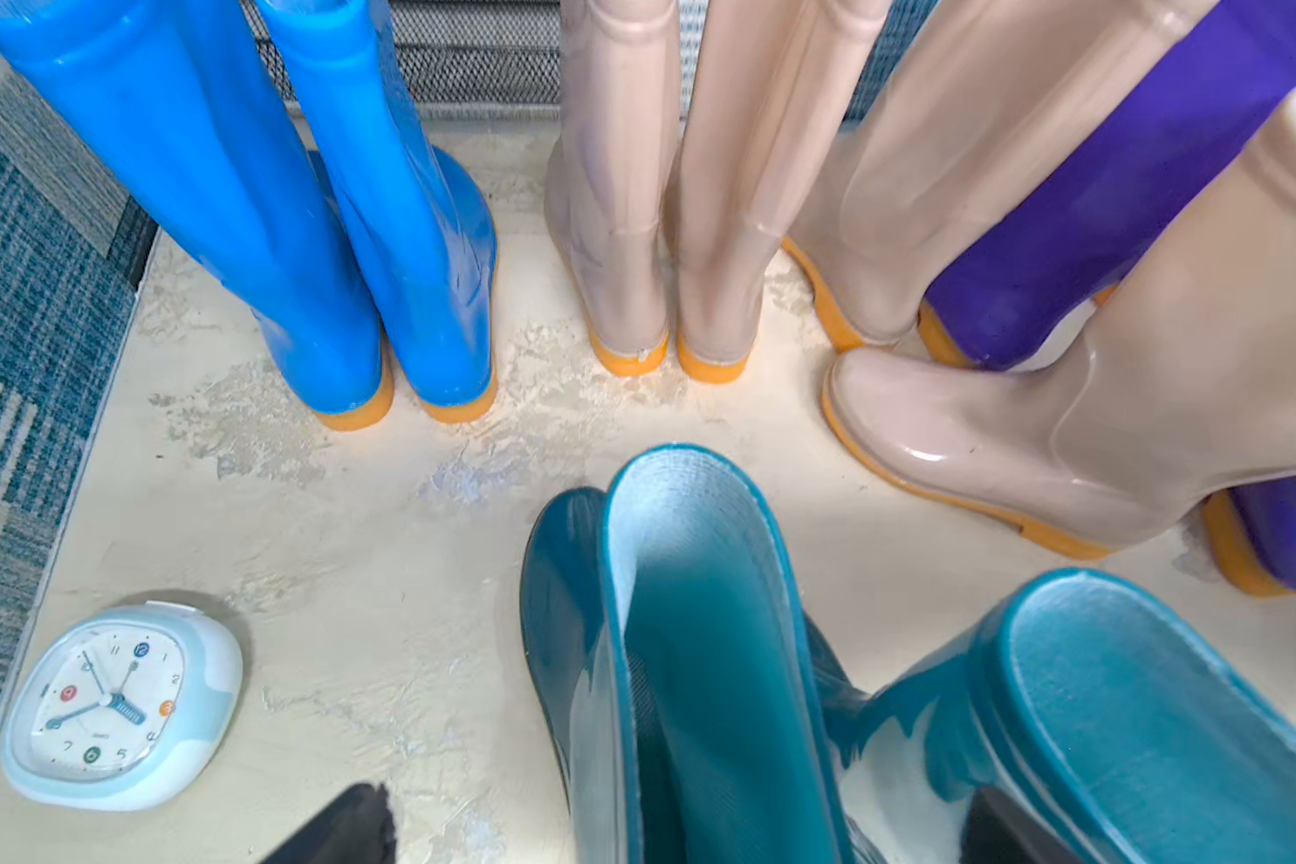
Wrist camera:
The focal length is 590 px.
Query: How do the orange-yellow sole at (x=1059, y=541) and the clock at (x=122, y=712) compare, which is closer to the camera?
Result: The clock.
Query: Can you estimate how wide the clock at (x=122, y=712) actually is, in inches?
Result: Approx. 4.1 in.
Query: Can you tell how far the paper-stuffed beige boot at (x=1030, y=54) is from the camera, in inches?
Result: Approx. 12.7 in.
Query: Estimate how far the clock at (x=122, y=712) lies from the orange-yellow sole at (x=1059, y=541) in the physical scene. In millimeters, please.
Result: Approx. 588 mm.
